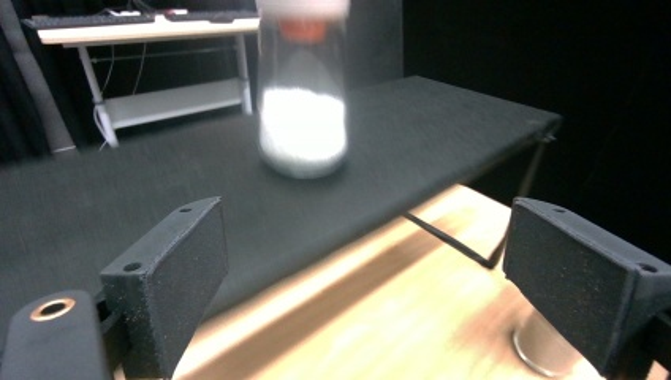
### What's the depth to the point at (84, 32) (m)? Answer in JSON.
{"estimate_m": 1.359}

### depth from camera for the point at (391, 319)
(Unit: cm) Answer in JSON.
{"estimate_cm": 37.9}

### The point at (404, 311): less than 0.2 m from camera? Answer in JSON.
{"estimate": false}

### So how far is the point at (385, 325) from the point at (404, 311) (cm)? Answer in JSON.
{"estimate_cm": 3.2}

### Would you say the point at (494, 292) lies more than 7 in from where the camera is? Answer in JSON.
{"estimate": true}

